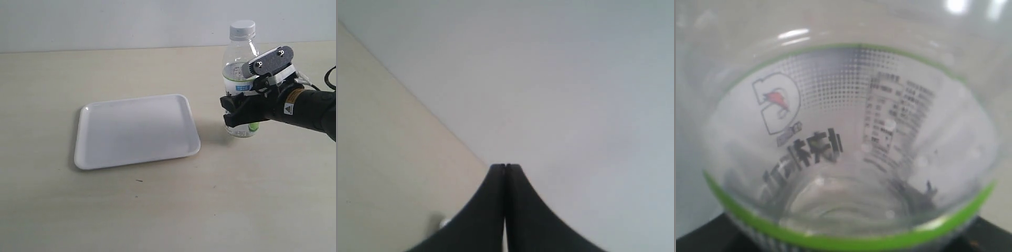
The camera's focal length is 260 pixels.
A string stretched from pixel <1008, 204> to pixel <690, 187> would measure 27.1 centimeters.
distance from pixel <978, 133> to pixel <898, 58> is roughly 12.2 centimeters
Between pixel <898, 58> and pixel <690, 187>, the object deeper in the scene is pixel <898, 58>.
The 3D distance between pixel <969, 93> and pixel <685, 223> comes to 31.0 centimeters.
